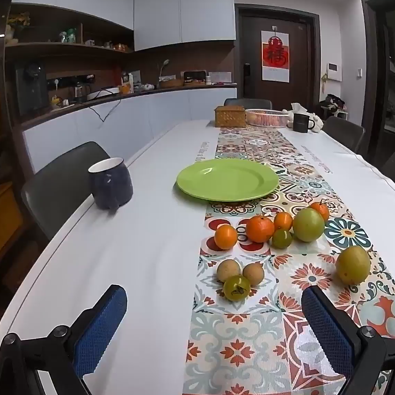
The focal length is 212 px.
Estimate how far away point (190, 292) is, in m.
0.240
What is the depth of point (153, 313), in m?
0.217
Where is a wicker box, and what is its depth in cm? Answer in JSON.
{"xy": [230, 117], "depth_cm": 96.7}
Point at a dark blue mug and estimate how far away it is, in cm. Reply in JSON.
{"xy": [110, 183], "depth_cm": 34.8}
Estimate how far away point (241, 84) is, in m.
1.958
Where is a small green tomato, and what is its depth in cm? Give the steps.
Position in the image: (236, 287)
Opposite edges: (223, 295), (249, 282)
Apparent span = sqrt((249 - 223)^2 + (295 - 282)^2) = 29 px
True span ≈ 3.1 cm
Distance = focal length * true span / apparent span = 212 * 3.1 / 29 = 22.7 cm
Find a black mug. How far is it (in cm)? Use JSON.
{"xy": [302, 122], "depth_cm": 92.0}
